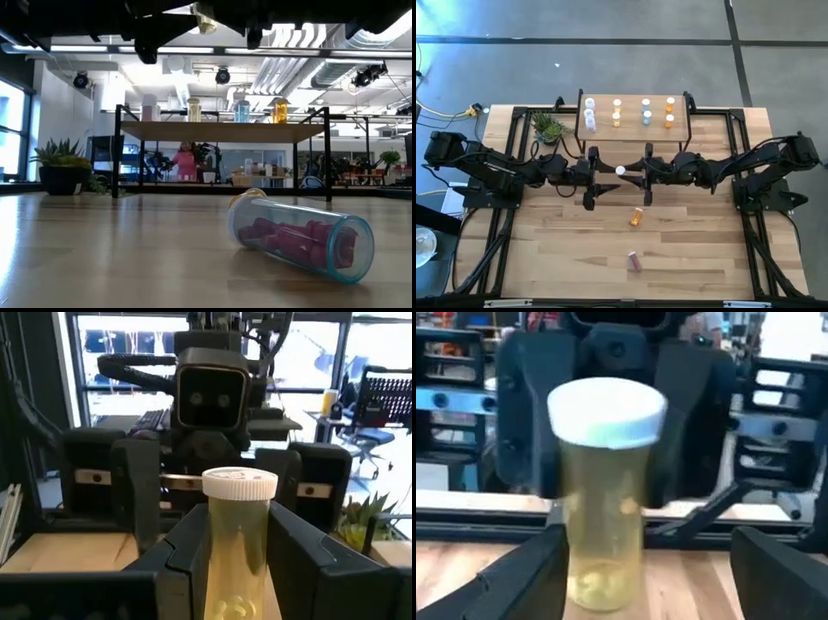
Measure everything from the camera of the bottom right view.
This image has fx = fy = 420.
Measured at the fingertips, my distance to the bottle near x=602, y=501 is 0.8in.
